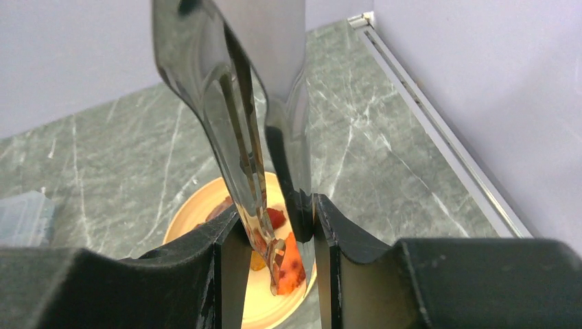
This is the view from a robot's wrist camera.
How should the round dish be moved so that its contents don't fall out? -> Keep it level, move slowly
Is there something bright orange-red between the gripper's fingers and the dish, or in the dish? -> Yes, there is
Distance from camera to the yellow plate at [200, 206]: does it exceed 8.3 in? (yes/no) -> Yes.
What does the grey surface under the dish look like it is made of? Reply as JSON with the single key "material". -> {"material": "marble or marble-look stone"}
